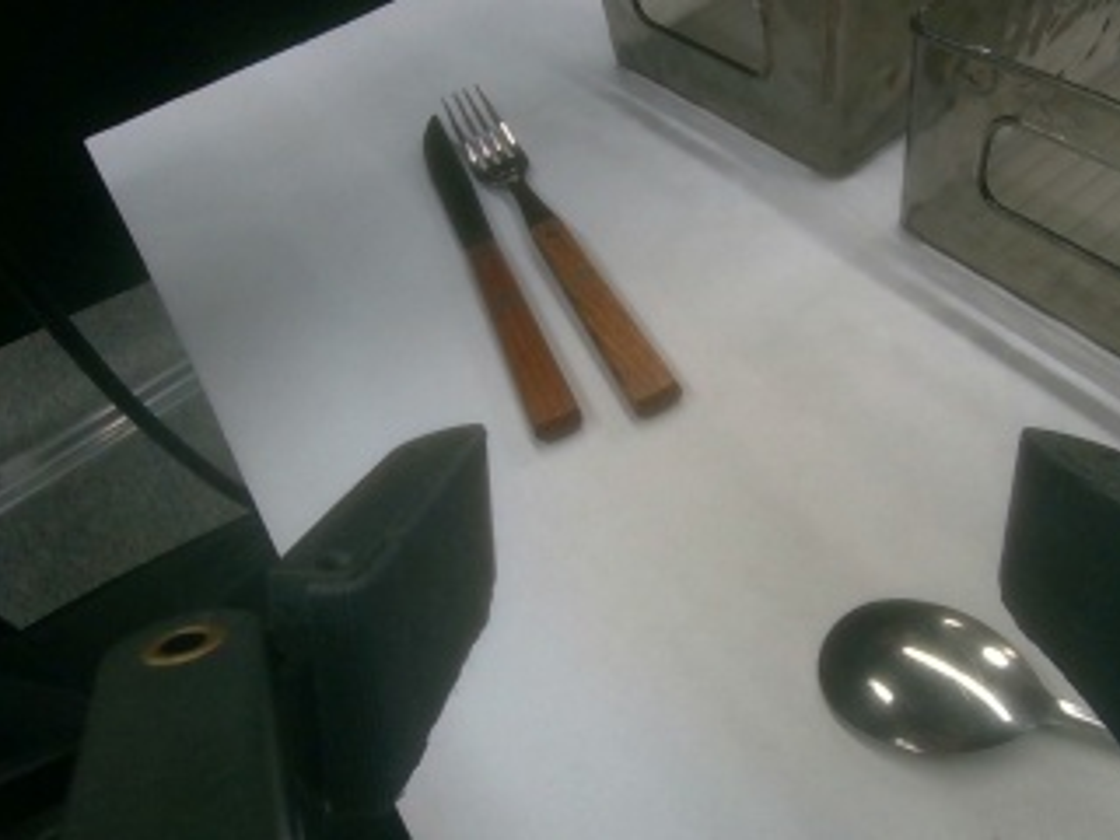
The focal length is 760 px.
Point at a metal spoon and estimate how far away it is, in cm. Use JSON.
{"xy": [936, 673], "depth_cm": 18.6}
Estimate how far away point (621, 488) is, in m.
0.232
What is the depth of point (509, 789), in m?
0.188
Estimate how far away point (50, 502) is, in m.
1.110
